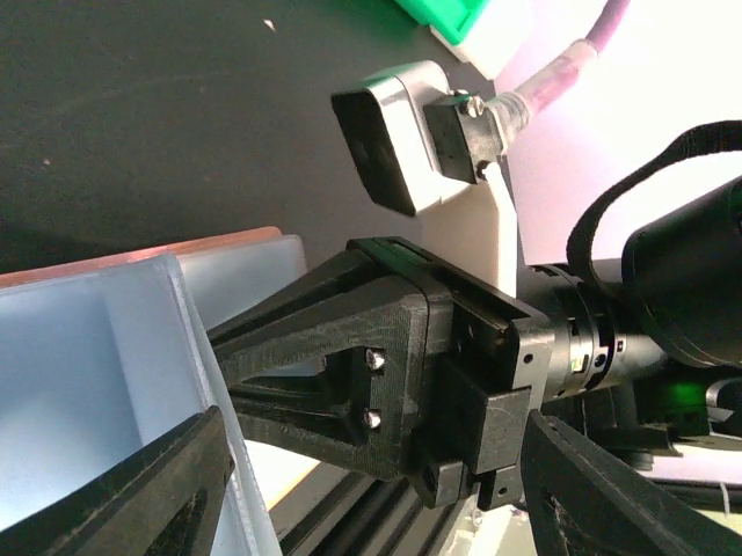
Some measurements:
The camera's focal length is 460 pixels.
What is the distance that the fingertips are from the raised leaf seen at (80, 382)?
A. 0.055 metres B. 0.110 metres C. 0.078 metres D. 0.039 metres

C

